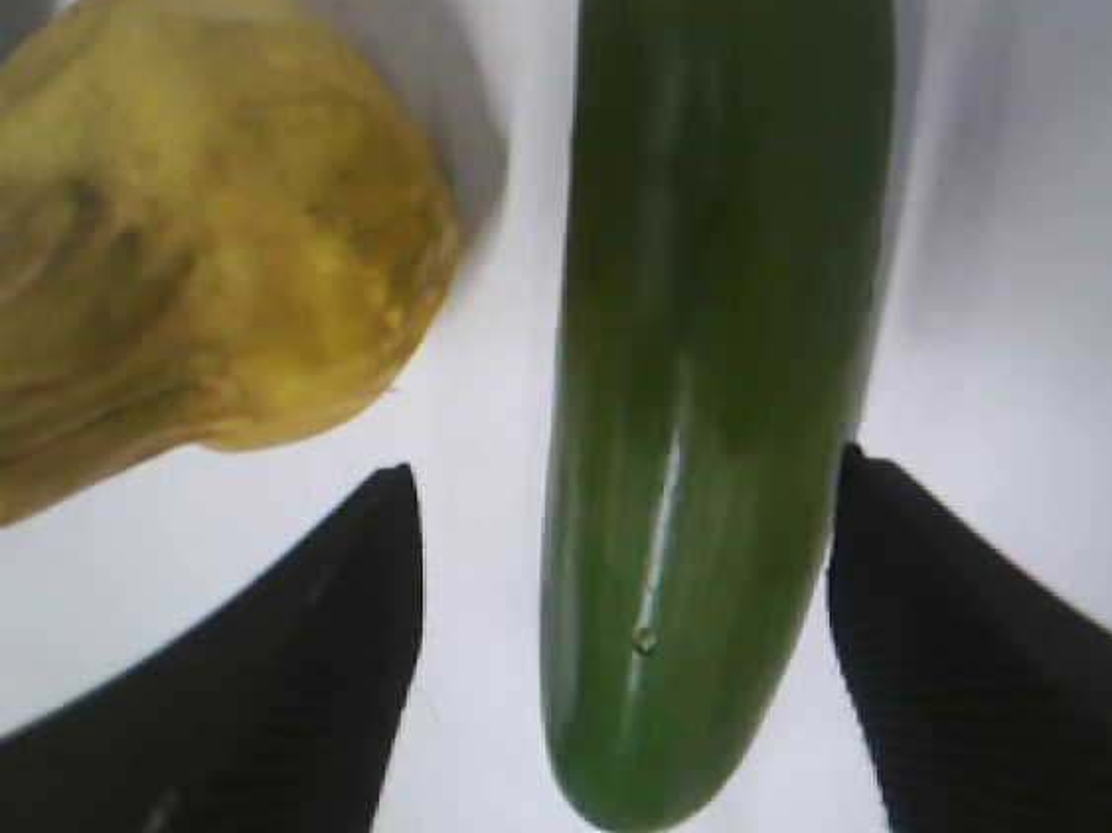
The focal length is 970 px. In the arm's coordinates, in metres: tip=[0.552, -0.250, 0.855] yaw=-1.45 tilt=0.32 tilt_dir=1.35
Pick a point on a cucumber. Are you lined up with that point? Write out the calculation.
Cucumber: pixel (731, 141)
Going straight down, the gripper lands at: (667, 454)
Offset right in the picture ≈ 0.008 m
Offset up in the picture ≈ 0.045 m
Picture right, in the arm's axes = (cos(yaw), sin(yaw)) = (cos(-1.45), sin(-1.45)) = (0.121, -0.993)
Picture up, in the arm's axes = (-sin(yaw), cos(yaw)) = (0.993, 0.121)
Move = offset right · picture right + offset up · picture up = 0.008 · (0.121, -0.993) + 0.045 · (0.993, 0.121) = (0.046, -0.002) m
Target = tip + move = (0.552, -0.250) + (0.046, -0.002) = (0.598, -0.252) m
Length of the move = √(0.046² + (-0.002)²) = 0.046 m
Lined up (within 0.02 m)? 0.046 ≥ 0.02, so no
